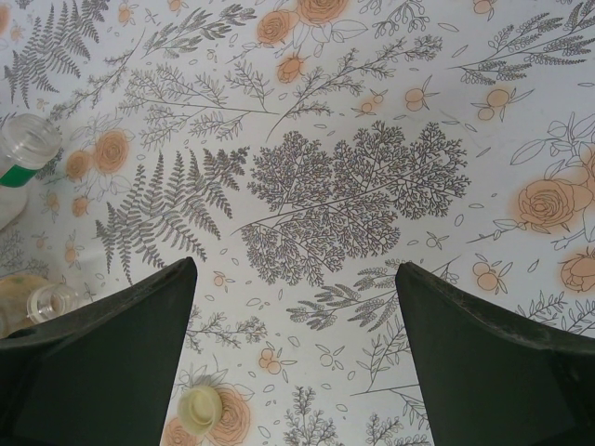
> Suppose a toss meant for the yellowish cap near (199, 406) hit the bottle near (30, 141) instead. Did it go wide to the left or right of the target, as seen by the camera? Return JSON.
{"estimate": "left"}
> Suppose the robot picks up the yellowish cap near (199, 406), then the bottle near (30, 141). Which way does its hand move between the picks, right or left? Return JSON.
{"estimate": "left"}
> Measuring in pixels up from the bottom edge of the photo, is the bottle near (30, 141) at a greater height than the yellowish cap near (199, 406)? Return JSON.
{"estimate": "yes"}
